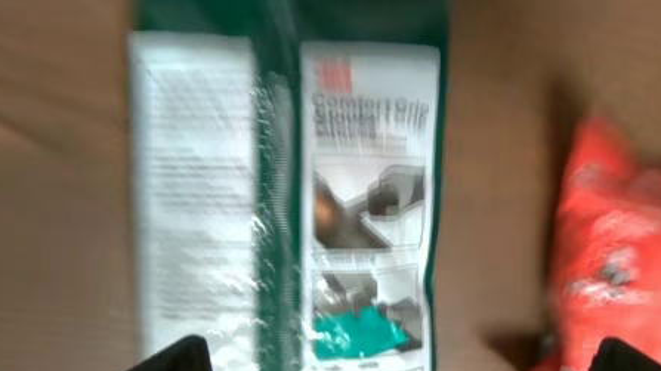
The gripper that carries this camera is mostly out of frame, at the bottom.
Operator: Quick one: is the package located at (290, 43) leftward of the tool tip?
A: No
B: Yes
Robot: B
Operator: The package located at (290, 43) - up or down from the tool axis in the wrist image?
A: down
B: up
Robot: B
